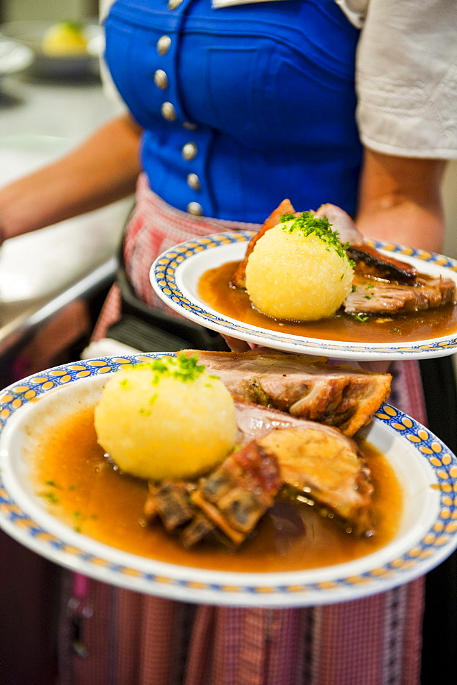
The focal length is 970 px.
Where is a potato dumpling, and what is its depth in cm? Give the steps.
Pixel: (166, 419)
Opposite edges: (94, 416), (236, 420)
Apparent size = sqrt((236 - 94)**2 + (420 - 416)**2) = 142 px
True size ~ 7.6 cm
Distance = focal length * true size / apparent size = 970 * 7.6 / 142 = 51.9 cm
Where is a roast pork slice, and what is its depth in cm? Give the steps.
Pixel: (301, 385)
Opposite edges: (186, 352), (379, 403)
Apparent size = sqrt((379 - 186)**2 + (403 - 352)**2) = 200 px
True size ~ 12.2 cm
Distance = focal length * true size / apparent size = 970 * 12.2 / 200 = 59.2 cm
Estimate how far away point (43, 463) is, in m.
0.534
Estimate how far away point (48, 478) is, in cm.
52.3
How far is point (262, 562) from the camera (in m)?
0.485
